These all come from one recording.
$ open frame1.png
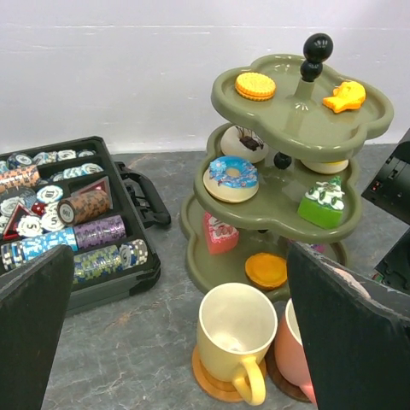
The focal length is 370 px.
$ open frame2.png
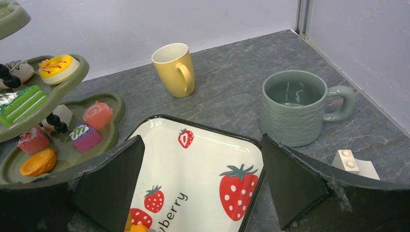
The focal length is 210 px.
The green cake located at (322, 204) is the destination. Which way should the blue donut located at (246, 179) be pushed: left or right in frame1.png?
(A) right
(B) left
(A) right
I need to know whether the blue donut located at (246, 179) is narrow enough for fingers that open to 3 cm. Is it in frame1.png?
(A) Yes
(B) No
(B) No
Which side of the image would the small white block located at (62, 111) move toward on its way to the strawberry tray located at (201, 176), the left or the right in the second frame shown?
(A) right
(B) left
(A) right
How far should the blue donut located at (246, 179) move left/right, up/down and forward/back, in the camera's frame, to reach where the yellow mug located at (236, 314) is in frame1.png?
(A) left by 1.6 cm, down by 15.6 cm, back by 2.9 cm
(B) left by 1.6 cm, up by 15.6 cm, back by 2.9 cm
(A) left by 1.6 cm, down by 15.6 cm, back by 2.9 cm
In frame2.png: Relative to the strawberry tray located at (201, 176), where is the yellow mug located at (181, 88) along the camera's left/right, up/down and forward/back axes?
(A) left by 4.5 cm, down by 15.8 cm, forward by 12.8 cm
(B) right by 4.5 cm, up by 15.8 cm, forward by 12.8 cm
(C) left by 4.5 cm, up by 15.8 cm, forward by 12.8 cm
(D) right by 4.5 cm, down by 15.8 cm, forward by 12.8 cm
(C) left by 4.5 cm, up by 15.8 cm, forward by 12.8 cm
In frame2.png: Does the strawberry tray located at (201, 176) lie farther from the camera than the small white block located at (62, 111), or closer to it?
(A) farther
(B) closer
(B) closer
